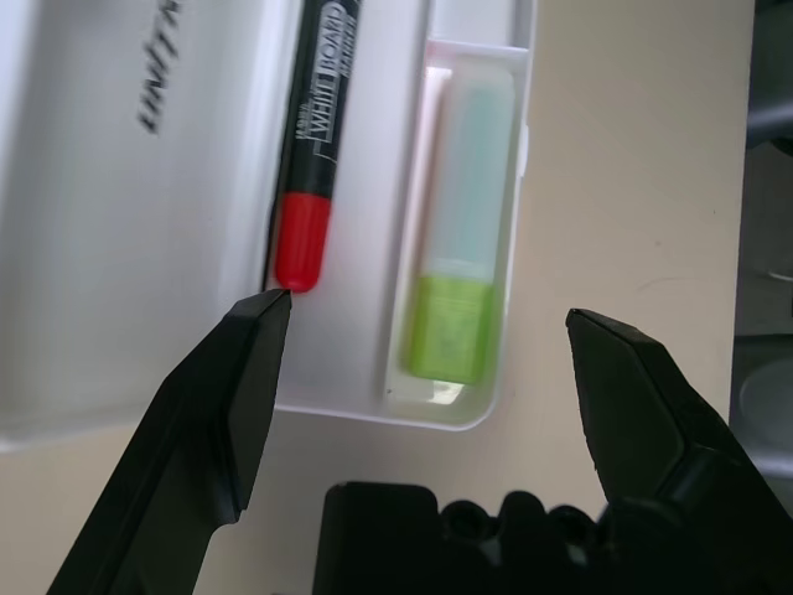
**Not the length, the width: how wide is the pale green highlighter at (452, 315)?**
roughly 1.0in

